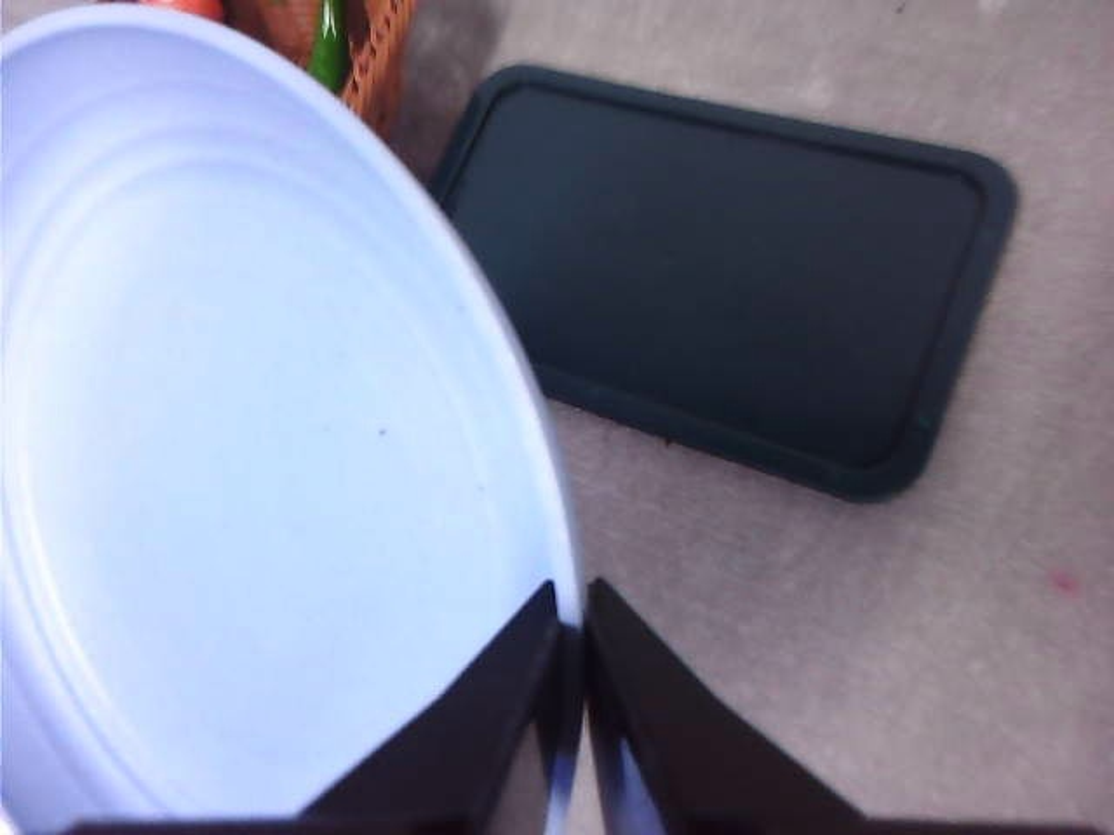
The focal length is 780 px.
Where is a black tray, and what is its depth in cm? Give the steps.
Position in the image: (744, 286)
Edge pixels: (440, 169), (966, 344)
Size in pixels = √((966 − 440)² + (344 − 169)²) = 554 px
Physical size ≈ 26.9 cm
Depth = focal length × physical size ÷ size in pixels = 780 × 26.9 ÷ 554 = 37.9 cm
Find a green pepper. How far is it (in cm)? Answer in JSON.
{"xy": [331, 70], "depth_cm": 41.2}
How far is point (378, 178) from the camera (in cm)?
12.4
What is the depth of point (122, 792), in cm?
17.8
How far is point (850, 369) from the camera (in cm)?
33.4
